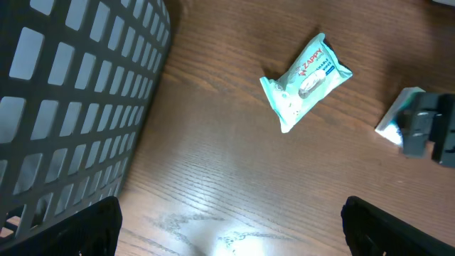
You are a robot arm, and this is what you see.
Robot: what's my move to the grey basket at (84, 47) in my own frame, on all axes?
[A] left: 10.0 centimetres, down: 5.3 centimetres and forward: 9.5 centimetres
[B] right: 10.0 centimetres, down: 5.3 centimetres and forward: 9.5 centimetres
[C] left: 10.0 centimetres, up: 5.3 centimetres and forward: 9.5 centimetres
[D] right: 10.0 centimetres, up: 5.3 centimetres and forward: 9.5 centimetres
C
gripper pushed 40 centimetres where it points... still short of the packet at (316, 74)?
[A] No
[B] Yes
A
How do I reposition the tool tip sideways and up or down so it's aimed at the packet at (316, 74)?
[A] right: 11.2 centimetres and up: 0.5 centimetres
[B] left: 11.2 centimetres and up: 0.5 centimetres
A
